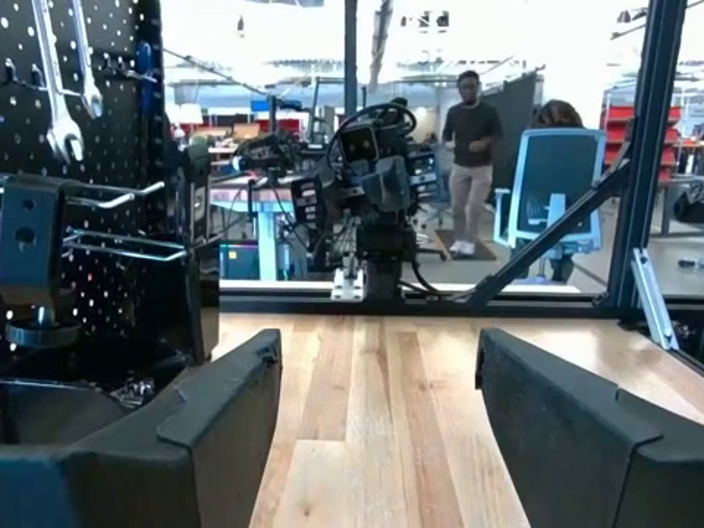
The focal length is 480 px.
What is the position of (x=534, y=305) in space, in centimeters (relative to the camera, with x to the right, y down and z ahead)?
(27.8, 6.4, 72.7)

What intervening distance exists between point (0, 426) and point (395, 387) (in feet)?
1.151

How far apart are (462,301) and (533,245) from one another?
133 millimetres

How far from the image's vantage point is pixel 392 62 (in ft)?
12.242

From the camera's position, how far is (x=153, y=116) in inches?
20.41

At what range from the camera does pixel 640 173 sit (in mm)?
670

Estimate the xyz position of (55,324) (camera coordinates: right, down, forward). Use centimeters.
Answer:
(-17.7, 3.6, 27.8)

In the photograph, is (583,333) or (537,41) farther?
(537,41)

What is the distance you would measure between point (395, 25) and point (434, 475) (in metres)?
3.865

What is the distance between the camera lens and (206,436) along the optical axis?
6.1 cm

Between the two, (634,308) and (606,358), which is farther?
(634,308)

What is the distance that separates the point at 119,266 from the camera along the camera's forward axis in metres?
0.471

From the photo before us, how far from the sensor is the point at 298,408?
47.3 cm

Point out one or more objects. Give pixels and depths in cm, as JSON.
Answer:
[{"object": "black clamp", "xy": [27, 242], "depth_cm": 24.1}]

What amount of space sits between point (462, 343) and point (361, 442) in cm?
26.0

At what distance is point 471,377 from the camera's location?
0.541 meters

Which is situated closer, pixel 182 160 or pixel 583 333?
pixel 182 160

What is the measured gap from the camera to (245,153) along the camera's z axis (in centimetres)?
205.7
